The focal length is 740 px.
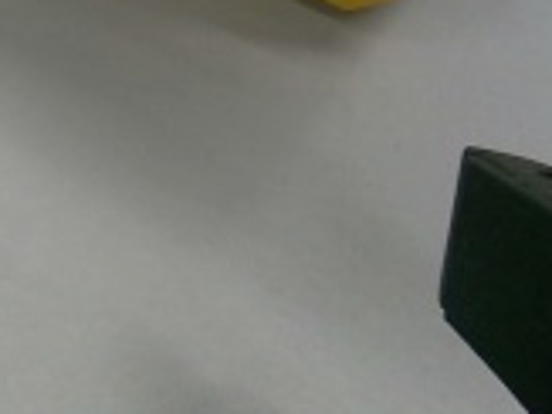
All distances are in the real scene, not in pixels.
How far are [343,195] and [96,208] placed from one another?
0.058 m

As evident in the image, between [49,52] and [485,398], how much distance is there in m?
0.128

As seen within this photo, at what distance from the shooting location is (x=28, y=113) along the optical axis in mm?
174

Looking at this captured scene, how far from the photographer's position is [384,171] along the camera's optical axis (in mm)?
187

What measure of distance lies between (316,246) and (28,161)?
0.069 m

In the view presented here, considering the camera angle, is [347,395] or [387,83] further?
[387,83]

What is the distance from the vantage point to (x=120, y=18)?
196 mm

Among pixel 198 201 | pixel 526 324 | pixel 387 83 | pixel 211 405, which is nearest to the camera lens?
pixel 526 324

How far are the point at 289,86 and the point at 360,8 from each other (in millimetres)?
27

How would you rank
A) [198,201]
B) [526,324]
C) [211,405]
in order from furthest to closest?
[198,201] → [211,405] → [526,324]

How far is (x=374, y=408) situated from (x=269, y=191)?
5.2cm

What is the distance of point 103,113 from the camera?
178 millimetres

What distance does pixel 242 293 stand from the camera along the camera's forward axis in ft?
0.530

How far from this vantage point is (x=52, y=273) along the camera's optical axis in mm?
154

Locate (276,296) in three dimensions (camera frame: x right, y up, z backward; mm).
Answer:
(-1, -19, -163)

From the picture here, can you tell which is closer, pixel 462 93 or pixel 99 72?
pixel 99 72

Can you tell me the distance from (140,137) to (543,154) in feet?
0.325

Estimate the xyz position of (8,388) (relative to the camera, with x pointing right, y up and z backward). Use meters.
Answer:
(-0.052, -0.036, -0.139)

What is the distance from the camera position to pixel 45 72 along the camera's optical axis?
0.595ft

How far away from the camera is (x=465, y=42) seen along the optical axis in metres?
0.216

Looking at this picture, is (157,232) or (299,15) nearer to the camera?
(157,232)

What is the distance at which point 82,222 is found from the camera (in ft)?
0.531

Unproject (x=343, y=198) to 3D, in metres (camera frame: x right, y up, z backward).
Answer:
(0.015, 0.002, -0.180)
